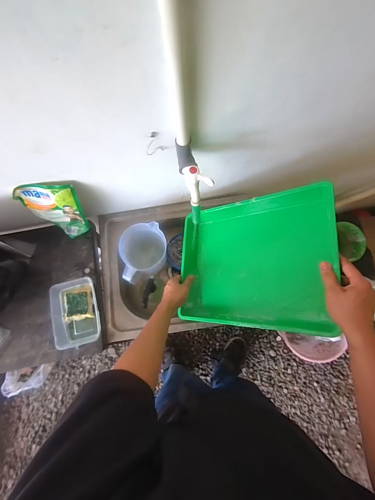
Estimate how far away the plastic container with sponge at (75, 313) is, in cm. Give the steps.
Edge pixels: (67, 281), (78, 347)
Actual span ≈ 18.6 cm
Span in the image = √((78 - 67)² + (347 - 281)²) = 67 px
Focal length ≈ 250 px
Distance from the camera = focal length · actual span / span in the image = 250 · 18.6 / 67 = 69.4 cm
